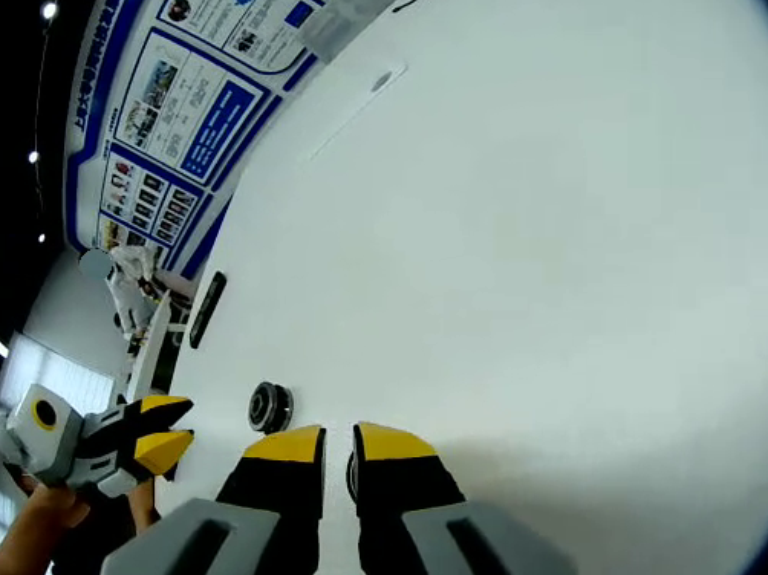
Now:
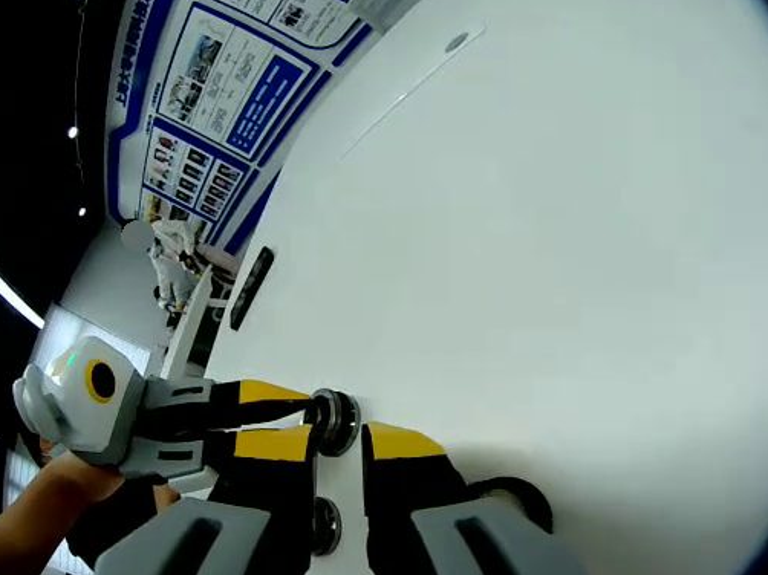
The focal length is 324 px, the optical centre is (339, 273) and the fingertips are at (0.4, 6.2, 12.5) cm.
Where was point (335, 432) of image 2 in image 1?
[268, 424]
